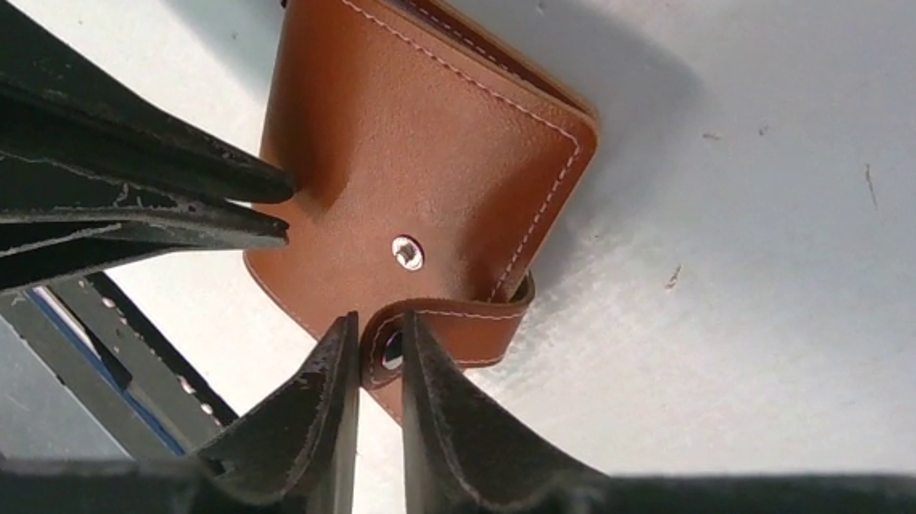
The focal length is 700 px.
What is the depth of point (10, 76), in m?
0.124
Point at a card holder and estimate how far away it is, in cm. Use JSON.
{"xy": [429, 138], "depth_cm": 14.6}
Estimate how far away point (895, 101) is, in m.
0.110
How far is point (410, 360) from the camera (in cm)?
11.6
